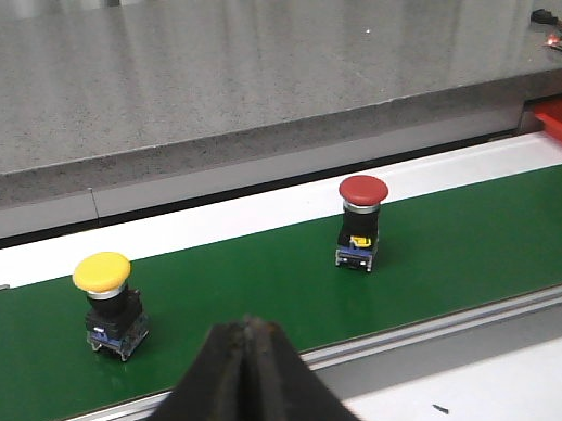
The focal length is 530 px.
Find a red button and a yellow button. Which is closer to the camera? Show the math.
Red button: pixel (363, 190), depth ≈ 41.3 cm
Yellow button: pixel (103, 271), depth ≈ 35.8 cm
Depths: 35.8 < 41.3
Closer to the camera: yellow button
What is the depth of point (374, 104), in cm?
65.0
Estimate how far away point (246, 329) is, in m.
0.116
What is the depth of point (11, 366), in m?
0.395
